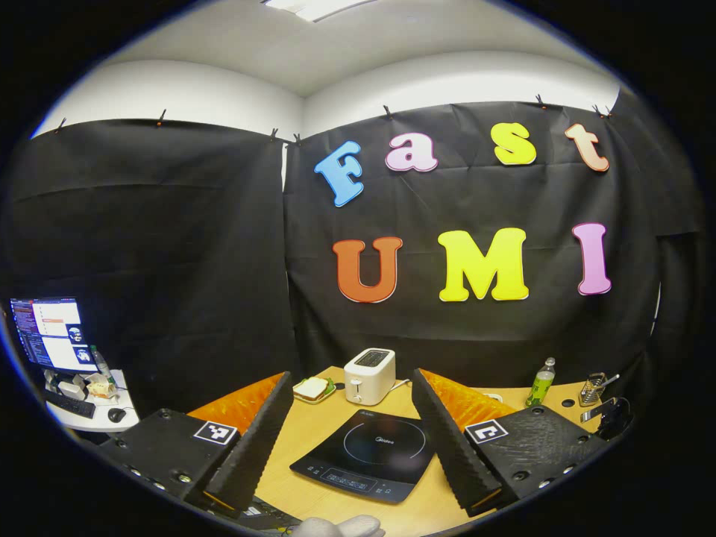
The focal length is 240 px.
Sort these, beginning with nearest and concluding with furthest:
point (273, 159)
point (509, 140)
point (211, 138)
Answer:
point (509, 140)
point (211, 138)
point (273, 159)

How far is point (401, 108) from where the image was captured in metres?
0.930

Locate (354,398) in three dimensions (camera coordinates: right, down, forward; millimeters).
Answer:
(-10, 467, 654)

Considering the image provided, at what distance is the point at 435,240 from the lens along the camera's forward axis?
2.764 feet

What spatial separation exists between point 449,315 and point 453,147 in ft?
2.457

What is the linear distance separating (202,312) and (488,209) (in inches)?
46.04

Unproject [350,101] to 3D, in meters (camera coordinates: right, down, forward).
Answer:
(-0.052, -1.299, 1.252)

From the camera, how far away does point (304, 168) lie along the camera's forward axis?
3.672ft

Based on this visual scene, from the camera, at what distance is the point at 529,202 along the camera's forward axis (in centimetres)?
67.3

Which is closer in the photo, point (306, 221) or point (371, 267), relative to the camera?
point (371, 267)

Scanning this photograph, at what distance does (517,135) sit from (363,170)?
70.6 centimetres

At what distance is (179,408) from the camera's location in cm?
59.9

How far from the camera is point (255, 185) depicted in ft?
3.327

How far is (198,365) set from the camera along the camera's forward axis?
726 millimetres

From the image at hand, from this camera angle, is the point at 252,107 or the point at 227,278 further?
the point at 252,107

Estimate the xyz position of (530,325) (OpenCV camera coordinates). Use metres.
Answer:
(0.624, 0.230, 0.676)

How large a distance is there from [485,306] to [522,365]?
1.059 ft

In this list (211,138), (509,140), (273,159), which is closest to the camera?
(509,140)

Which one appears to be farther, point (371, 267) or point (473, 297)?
point (371, 267)

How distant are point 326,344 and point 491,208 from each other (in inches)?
37.88

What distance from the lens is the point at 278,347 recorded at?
101.9cm

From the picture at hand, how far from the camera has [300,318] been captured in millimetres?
1126

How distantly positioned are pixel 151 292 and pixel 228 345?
1.329 feet
